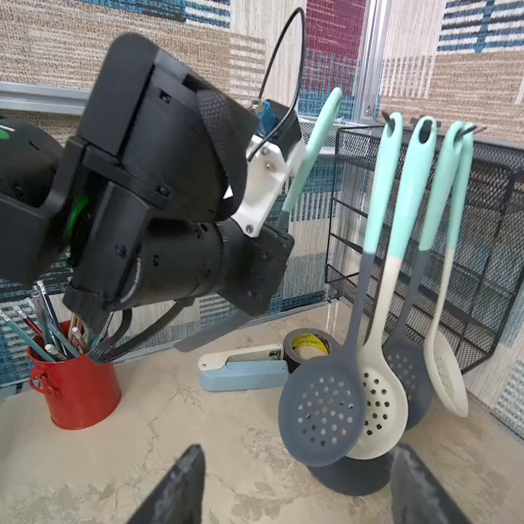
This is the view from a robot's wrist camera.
Distance and direction, both horizontal and vertical, from the gripper's aim to the teal handle @ (392, 136)?
You'd go 0.076 m to the right and 0.069 m up.
Distance from the jaw tips to the teal handle @ (392, 136) along the approach axis?
Something like 0.234 m.
